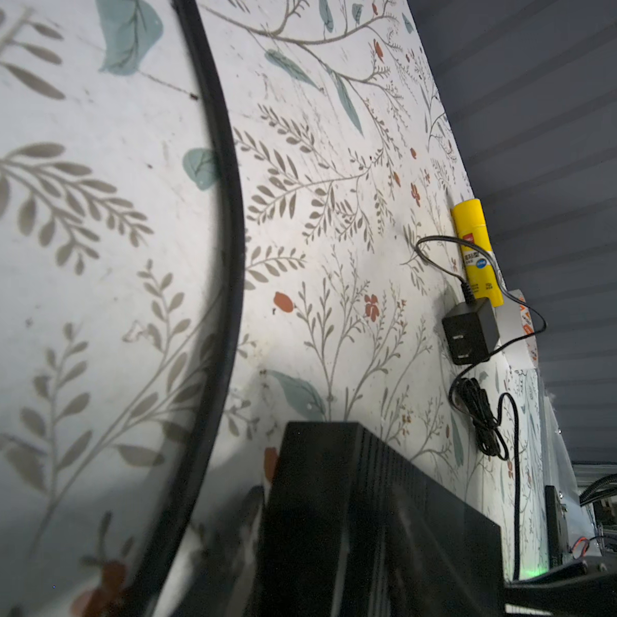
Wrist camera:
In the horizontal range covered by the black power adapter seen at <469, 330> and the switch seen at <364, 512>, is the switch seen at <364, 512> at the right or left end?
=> left
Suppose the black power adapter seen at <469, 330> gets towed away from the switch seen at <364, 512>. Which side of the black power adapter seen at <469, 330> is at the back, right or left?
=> left
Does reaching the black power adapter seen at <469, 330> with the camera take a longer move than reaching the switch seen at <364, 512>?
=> yes
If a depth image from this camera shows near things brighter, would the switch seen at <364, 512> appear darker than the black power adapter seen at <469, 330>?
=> no
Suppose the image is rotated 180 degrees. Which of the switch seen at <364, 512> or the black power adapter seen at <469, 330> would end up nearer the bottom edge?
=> the black power adapter
